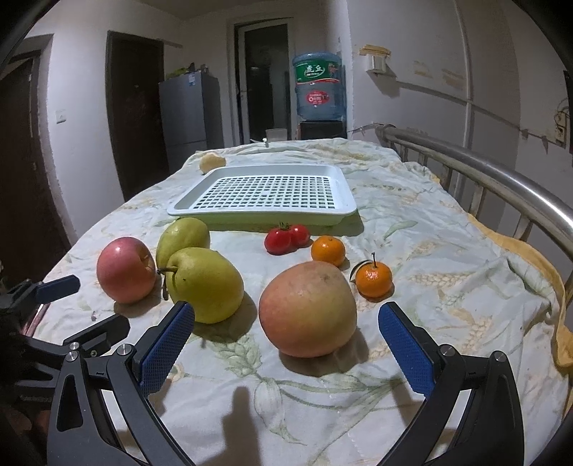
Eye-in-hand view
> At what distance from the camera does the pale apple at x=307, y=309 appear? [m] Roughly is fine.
Around 0.13 m.
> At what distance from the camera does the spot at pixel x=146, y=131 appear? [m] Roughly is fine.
Around 1.62 m.
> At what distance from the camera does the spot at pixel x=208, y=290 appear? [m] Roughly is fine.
Around 0.16 m.
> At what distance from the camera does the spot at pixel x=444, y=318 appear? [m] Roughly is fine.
Around 0.16 m.
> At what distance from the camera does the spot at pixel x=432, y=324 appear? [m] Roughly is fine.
Around 0.16 m.
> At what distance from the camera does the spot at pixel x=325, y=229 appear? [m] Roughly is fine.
Around 0.33 m.
